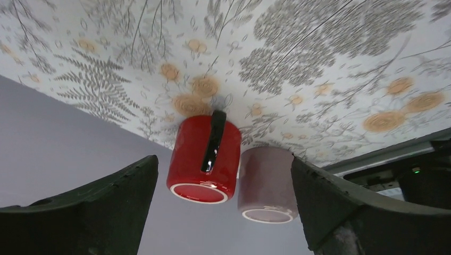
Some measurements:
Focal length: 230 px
Give the straight-line distance between the mug at (201, 181) and the tool tip. Reply in plain English.

approx 4.1 inches

